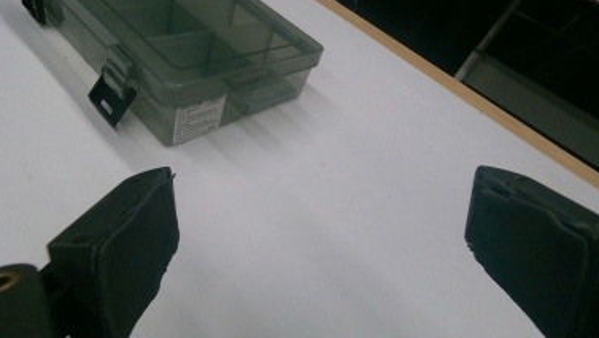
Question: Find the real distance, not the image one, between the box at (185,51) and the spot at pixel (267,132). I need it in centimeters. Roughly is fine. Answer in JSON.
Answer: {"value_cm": 8}

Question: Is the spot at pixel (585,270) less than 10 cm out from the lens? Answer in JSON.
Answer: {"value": true}

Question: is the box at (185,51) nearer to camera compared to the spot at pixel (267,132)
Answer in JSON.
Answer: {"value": true}

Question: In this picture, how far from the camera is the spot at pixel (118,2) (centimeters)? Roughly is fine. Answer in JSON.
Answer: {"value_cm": 22}

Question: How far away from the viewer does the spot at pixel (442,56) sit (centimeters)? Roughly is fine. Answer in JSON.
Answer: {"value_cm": 167}

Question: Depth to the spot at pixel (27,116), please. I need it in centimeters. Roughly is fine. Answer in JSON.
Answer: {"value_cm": 18}

